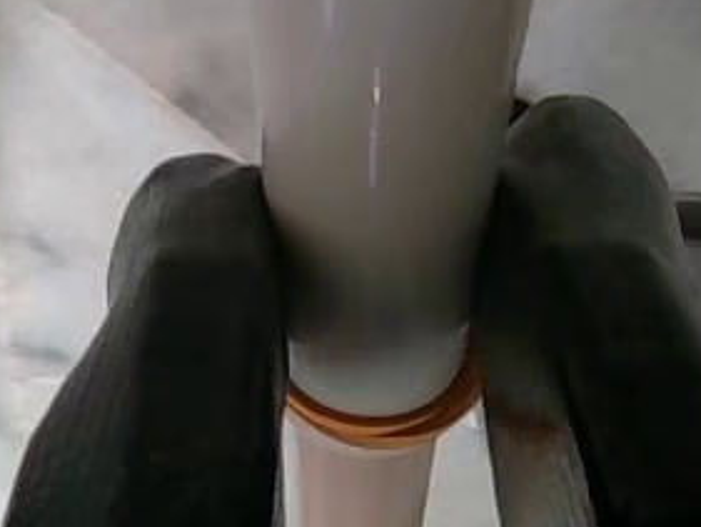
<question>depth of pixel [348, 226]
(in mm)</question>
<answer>84 millimetres.</answer>
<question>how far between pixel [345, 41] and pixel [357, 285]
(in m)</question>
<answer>0.026 metres.</answer>
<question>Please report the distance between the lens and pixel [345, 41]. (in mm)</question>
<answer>69 millimetres.</answer>
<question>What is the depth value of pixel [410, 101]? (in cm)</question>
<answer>7.3 centimetres.</answer>
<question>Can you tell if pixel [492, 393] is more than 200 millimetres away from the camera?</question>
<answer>No.</answer>
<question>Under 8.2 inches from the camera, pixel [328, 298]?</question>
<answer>Yes.</answer>
